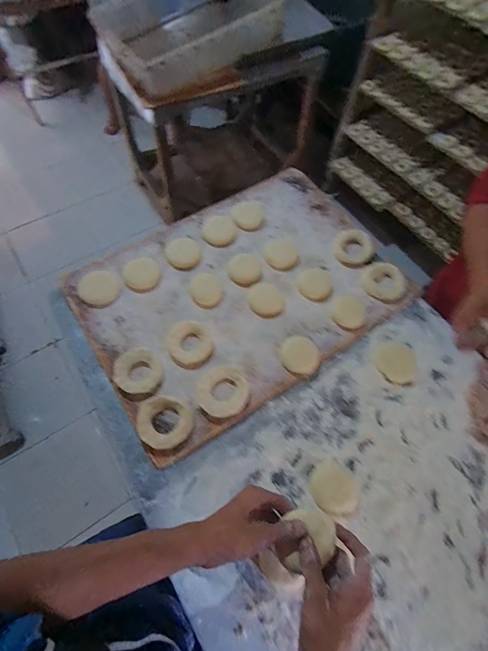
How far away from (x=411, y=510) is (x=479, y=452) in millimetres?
156

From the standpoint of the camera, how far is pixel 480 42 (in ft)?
4.206

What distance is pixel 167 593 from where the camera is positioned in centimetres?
43.3

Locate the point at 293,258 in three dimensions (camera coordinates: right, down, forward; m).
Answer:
(0.103, -0.138, 0.691)

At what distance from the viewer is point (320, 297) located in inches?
26.02

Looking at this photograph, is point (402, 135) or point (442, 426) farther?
point (402, 135)

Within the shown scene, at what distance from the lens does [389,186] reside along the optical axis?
1808 millimetres

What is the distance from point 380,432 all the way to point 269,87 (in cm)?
216.0

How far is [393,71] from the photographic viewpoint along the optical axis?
4.898 ft

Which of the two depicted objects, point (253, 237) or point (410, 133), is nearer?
point (253, 237)

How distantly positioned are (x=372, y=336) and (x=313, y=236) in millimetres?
248

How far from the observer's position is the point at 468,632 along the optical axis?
435mm

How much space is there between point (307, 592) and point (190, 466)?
232 millimetres

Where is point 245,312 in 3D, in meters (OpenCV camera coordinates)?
(0.004, -0.024, 0.635)

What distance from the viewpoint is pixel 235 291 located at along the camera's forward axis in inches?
25.56

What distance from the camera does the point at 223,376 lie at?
1.890 feet

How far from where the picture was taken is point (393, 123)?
1669 mm

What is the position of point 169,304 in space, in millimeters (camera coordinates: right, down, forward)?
(-142, -40, 633)

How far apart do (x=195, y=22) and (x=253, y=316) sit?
202.4cm

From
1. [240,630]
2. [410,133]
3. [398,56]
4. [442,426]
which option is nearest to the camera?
[240,630]

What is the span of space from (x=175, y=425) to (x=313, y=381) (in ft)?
0.806

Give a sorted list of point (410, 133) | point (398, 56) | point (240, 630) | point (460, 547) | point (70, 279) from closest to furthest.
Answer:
point (240, 630) < point (460, 547) < point (70, 279) < point (398, 56) < point (410, 133)
